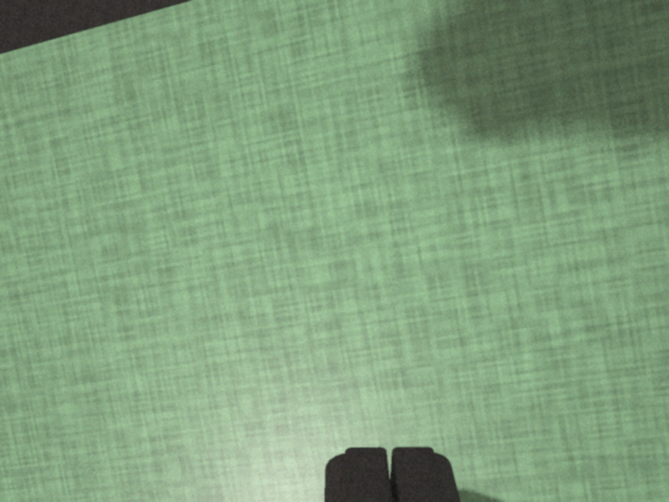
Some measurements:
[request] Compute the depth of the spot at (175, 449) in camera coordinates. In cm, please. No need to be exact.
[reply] 24 cm
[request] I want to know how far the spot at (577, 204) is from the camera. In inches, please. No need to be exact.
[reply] 8 in
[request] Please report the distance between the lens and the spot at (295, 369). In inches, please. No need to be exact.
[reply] 9 in
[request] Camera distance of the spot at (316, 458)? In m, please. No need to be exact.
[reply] 0.23 m
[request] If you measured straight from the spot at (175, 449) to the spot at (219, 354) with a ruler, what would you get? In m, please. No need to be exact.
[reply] 0.05 m
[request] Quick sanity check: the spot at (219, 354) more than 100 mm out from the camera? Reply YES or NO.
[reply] YES
